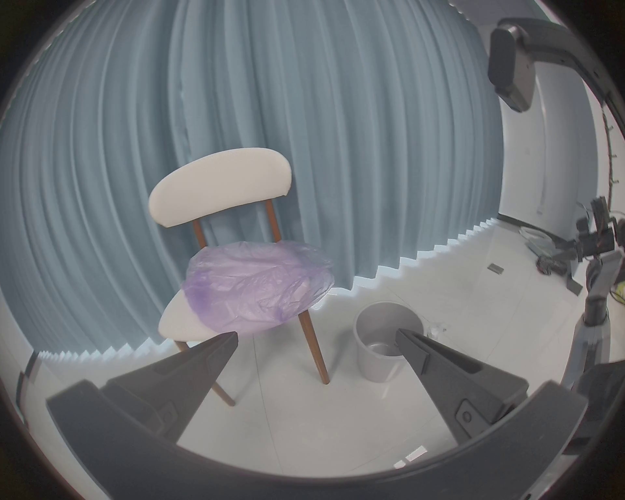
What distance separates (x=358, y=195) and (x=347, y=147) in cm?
23.9

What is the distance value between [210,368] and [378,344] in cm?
75.0

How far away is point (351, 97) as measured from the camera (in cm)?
58.5

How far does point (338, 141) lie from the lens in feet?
2.007

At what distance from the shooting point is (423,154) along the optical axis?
787mm

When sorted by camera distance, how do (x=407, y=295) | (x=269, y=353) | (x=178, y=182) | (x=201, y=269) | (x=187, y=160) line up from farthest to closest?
1. (x=407, y=295)
2. (x=269, y=353)
3. (x=187, y=160)
4. (x=178, y=182)
5. (x=201, y=269)

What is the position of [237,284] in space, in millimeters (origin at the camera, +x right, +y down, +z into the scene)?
(-135, 62, 287)

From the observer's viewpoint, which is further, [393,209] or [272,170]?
[393,209]

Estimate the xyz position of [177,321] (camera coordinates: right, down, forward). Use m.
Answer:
(-0.306, 0.162, 0.301)

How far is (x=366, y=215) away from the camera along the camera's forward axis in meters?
0.835

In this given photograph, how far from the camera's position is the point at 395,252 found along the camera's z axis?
98.8 centimetres

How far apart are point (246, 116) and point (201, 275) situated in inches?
23.03

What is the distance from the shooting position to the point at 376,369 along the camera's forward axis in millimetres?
432

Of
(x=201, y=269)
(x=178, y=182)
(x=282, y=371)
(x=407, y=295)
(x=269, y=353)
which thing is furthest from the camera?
(x=407, y=295)

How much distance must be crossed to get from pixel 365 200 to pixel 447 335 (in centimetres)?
74.9

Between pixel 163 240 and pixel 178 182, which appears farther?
pixel 163 240

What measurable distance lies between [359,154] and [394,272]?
76.4cm

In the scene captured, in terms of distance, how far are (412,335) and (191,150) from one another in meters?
0.767

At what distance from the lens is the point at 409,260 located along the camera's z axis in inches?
44.99

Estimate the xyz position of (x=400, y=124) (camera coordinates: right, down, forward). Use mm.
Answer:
(446, -639, 670)

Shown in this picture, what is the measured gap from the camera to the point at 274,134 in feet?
1.874

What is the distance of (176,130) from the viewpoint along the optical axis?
0.422 m

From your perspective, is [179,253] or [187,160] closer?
[187,160]
